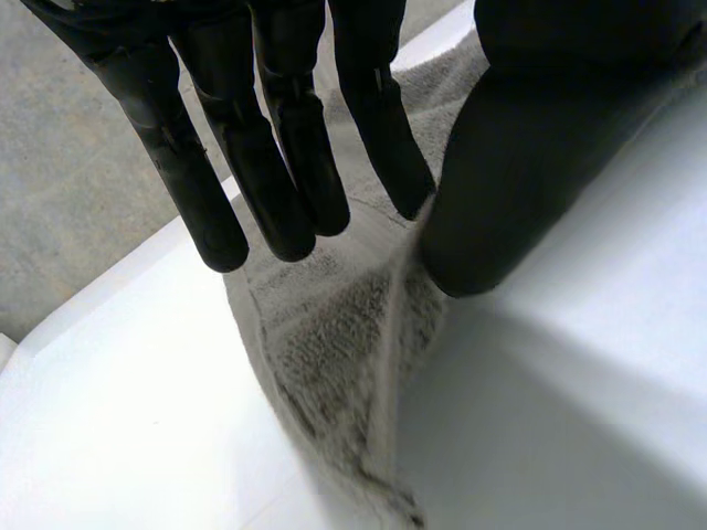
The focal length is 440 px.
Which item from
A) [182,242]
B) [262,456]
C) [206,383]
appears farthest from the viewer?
[182,242]

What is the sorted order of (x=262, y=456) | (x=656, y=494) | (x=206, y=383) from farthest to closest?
(x=206, y=383), (x=262, y=456), (x=656, y=494)

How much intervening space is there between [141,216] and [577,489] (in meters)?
0.61

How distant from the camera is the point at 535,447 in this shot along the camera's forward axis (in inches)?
5.45

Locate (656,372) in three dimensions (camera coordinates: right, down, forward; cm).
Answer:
(9.7, 3.3, 13.8)

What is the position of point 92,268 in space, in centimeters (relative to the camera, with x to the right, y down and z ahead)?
(-36.1, 0.0, 59.3)

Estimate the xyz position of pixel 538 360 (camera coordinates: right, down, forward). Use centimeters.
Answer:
(6.8, 3.4, 15.9)

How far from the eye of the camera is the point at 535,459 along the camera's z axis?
13.6 cm

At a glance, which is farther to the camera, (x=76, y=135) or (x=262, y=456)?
(x=76, y=135)

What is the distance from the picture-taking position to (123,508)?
212mm

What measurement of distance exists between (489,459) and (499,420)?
0.047ft

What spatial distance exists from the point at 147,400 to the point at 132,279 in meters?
0.26

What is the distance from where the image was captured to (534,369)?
158 mm

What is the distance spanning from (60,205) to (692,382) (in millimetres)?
655

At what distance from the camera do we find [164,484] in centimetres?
21.0

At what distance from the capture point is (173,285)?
410 millimetres

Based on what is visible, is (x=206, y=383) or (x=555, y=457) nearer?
(x=555, y=457)

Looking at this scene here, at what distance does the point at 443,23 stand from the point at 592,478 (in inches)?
26.86

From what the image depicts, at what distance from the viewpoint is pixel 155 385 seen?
0.942ft

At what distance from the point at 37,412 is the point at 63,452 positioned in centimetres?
9.9

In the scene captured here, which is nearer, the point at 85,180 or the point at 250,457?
the point at 250,457

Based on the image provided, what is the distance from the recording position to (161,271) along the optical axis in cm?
46.5

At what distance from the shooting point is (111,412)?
11.41 inches
